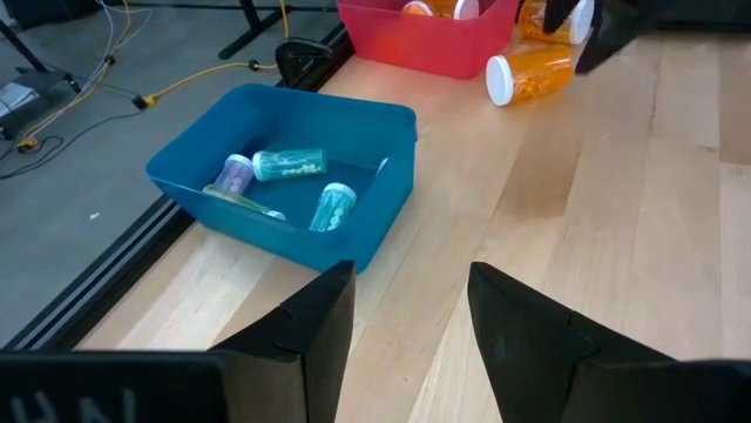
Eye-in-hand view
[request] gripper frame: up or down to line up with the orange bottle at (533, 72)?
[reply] up
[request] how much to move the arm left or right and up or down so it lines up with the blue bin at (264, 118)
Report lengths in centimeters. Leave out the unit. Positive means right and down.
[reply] (-12.1, -1.9)
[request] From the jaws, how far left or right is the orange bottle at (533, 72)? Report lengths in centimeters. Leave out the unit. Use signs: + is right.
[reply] 13.1
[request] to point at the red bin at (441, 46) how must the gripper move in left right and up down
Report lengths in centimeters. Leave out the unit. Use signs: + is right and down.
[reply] (5.5, -8.7)
